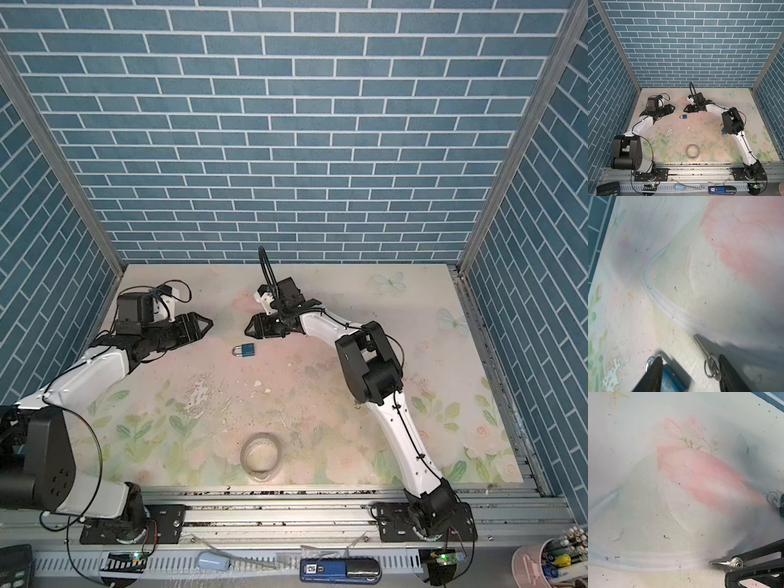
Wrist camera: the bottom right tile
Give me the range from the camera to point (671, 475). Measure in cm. 29.1
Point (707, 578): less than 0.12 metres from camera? No.
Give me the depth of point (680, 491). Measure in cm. 28.6
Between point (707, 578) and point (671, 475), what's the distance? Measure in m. 0.121
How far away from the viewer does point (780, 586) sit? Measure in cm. 20.8
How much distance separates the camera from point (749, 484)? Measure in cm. 34.8
